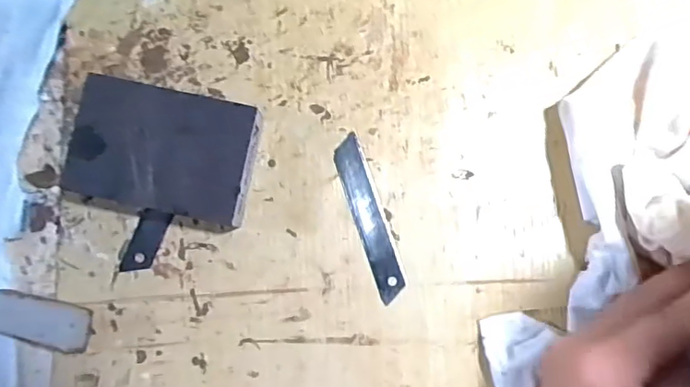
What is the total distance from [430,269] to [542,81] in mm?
135

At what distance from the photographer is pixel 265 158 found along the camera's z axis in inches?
13.10

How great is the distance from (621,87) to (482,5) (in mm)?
96

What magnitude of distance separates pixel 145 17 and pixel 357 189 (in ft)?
0.562

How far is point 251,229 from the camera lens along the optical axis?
327 mm

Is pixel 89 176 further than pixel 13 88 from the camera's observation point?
No

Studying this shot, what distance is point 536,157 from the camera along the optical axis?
33.0cm

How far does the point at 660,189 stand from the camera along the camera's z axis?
284 mm

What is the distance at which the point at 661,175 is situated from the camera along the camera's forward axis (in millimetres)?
287

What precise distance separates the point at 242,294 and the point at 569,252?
19.6cm

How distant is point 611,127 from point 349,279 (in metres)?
0.174

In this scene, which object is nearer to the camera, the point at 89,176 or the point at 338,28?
the point at 89,176

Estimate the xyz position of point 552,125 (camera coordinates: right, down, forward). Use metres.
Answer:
(0.126, -0.041, 0.329)

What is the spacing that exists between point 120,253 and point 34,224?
6.6cm

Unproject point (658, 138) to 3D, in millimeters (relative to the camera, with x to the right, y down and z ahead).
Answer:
(175, -31, 304)

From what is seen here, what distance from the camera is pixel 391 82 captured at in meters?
0.336

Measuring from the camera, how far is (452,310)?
320 millimetres

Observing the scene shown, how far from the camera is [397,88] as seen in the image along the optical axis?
335mm

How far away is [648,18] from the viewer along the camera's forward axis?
337 millimetres

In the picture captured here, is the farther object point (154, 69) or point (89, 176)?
point (154, 69)

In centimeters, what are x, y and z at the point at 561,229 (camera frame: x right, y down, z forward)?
(12.9, 2.2, 32.3)
